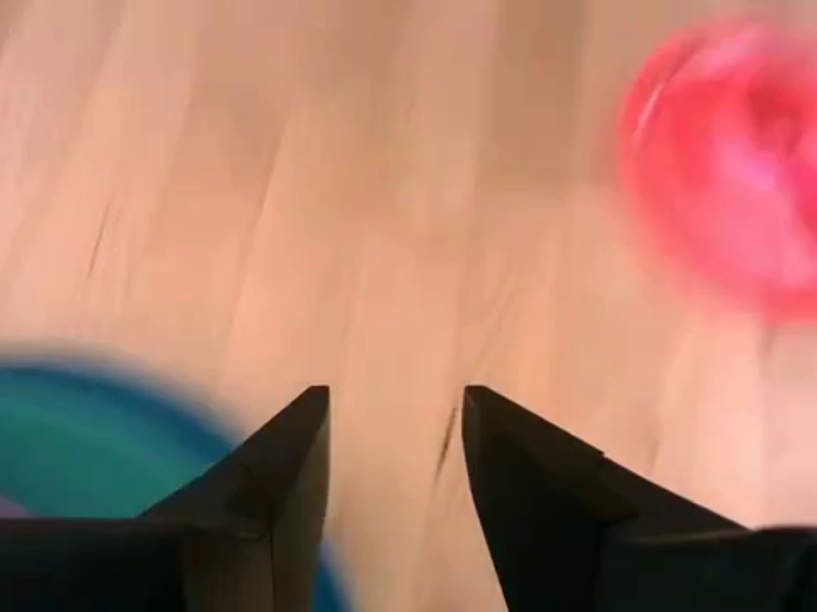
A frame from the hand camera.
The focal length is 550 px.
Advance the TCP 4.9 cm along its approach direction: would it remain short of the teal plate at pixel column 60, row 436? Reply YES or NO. YES
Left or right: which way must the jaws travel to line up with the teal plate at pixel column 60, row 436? left
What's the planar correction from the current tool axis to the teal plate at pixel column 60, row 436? 12.2 cm to the left / 6.4 cm down
